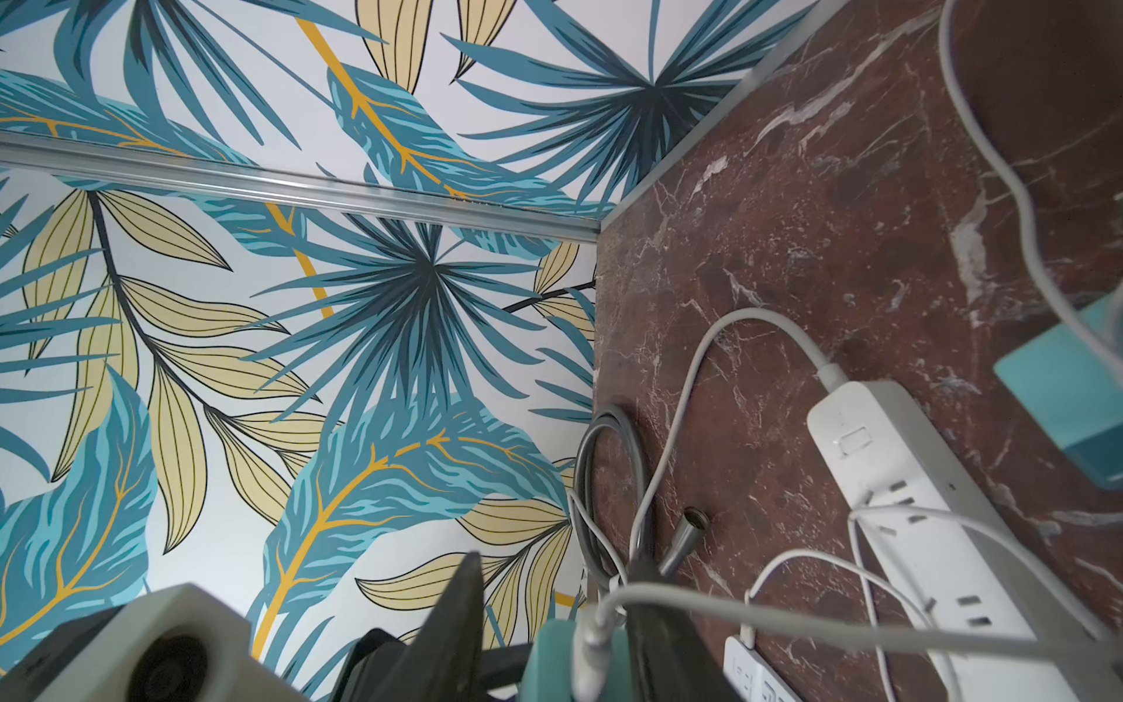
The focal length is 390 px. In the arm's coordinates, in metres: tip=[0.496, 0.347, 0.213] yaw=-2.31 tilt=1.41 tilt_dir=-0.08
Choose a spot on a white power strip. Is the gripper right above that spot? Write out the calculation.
White power strip: pixel (891, 459)
Where the gripper would land: (1079, 566)
Error right in the picture: about -0.033 m
Error up in the picture: about 0.039 m
Picture right, in the arm's axes = (cos(yaw), sin(yaw)) = (cos(-2.31), sin(-2.31)) = (-0.674, -0.739)
Picture up, in the arm's axes = (-sin(yaw), cos(yaw)) = (0.739, -0.674)
Move = error right * picture right + error up * picture up = -0.033 * (-0.674, -0.739) + 0.039 * (0.739, -0.674) = (0.051, -0.002) m
Target = tip + move = (0.496, 0.347) + (0.051, -0.002) = (0.547, 0.345) m
Length of the move = sqrt(0.051^2 + (-0.002)^2) = 0.051 m
Lined up (within 0.02 m)? 0.051 >= 0.02, so no
